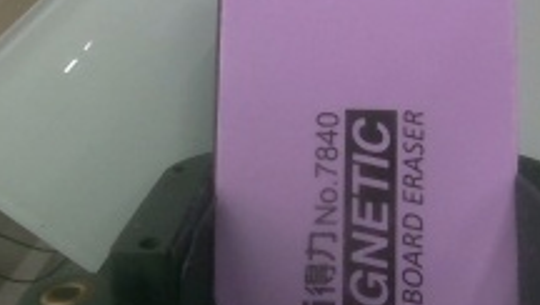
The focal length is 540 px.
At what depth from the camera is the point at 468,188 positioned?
0.087 metres

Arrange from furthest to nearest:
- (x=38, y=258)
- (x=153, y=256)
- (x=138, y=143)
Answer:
(x=38, y=258), (x=138, y=143), (x=153, y=256)

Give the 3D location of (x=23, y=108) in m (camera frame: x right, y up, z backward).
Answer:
(-0.042, 0.007, -0.095)

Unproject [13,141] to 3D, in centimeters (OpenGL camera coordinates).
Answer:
(-4.3, 0.2, -9.4)

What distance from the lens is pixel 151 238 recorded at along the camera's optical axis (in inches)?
2.86

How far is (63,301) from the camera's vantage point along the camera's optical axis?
6.7 centimetres

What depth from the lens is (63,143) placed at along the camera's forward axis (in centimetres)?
9.8

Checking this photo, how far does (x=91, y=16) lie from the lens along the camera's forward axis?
102 mm

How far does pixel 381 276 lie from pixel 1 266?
176.5cm

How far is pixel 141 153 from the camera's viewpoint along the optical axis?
9.5 cm

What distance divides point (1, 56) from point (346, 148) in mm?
60

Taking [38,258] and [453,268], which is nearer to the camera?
[453,268]

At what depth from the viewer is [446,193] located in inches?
3.40

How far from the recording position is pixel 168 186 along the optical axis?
8.6 centimetres

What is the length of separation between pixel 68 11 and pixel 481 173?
7.8 cm

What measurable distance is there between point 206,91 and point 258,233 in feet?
0.104
